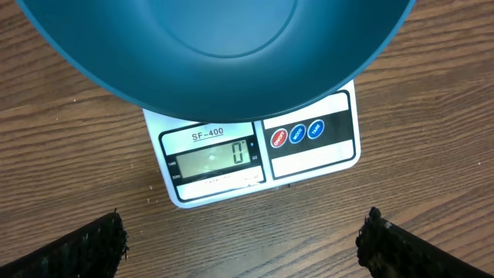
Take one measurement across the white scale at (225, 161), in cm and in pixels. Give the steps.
Physical size: about 15.2 cm
Edges: (158, 160), (358, 132)
Size in pixels = sqrt((358 - 158)^2 + (160 - 132)^2) = 202 px
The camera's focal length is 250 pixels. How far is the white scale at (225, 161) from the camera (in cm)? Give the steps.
Depth = focal length * physical size / size in pixels = 250 * 15.2 / 202 = 18.8 cm
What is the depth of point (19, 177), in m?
0.19
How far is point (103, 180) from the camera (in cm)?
19.7
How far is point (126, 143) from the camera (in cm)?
19.6
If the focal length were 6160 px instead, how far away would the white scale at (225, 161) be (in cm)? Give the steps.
Depth = focal length * physical size / size in pixels = 6160 * 15.2 / 202 = 463.5 cm
